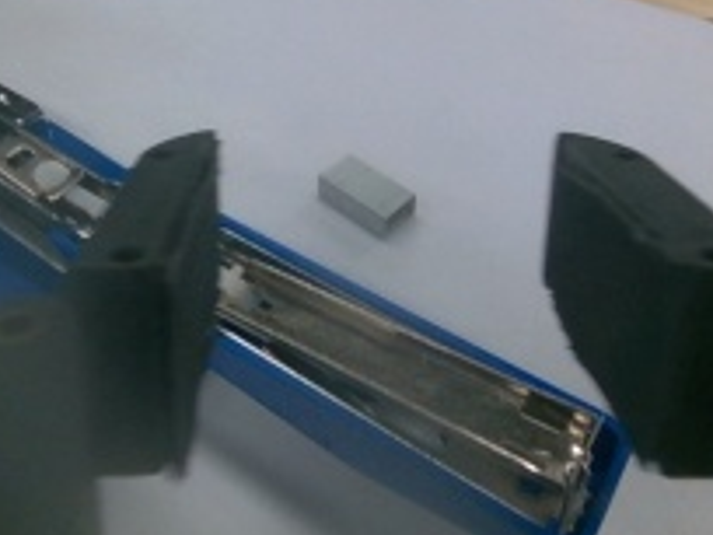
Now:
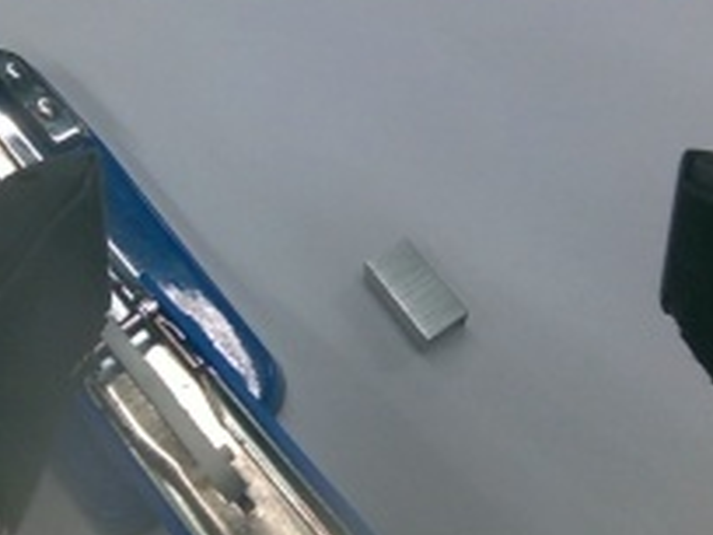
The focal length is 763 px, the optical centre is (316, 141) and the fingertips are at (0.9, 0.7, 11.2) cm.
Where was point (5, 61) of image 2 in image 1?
out of view
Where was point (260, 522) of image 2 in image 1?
[279, 314]
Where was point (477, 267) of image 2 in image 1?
[412, 172]
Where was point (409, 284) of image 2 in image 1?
[360, 184]
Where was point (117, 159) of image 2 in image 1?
[73, 133]
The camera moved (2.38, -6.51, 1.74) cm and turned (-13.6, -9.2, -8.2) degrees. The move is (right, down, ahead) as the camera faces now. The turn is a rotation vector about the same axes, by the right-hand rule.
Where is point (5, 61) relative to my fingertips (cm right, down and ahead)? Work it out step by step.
Match in image 1: out of view, so can't triangulate
Depth ≈ 20.9 cm
Right of the camera = (x − centre x) × depth ÷ focal length = (5 − 316) × 20.9 ÷ 763 = -8.5 cm
Down from the camera = (y − centre y) × depth ÷ focal length = (61 − 141) × 20.9 ÷ 763 = -2.2 cm
From the fingertips = (right, down, depth) − fingertips = (-8.5, -2.2, 20.9) − (0.9, 0.7, 11.2) = (-9.4, -2.9, 9.7) cm
Between the fingers? no
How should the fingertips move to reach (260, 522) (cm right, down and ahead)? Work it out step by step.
Match in image 1: (279, 314)
Lens distortion: small
Corrected for the turn = (279, 314) rotated by (13.6, 9.2, 8.2) degrees = (390, 132)
Shift in y = 132 − 522 = -390 px
Pixels from centre = 132 − 141 = -9 px
Depth = (focal length × move down − pixels from centre × move ahead) ÷ shift = (763 × (-6.51) − (-9) × 1.74) ÷ (-390) = (-4967.13 − (-15.66)) ÷ (-390) = -4951.47 ÷ (-390) = 12.7 cm
Right of the camera = (x − centre x) × depth ÷ focal length = (260 − 316) × 12.7 ÷ 763 = -0.9 cm
Down from the camera = (y − centre y) × depth ÷ focal length = (522 − 141) × 12.7 ÷ 763 = 6.3 cm
From the fingertips = (right, down, depth) − fingertips = (-0.9, 6.3, 12.7) − (0.9, 0.7, 11.2) = (-1.8, 5.6, 1.5) cm
Between the fingers? no
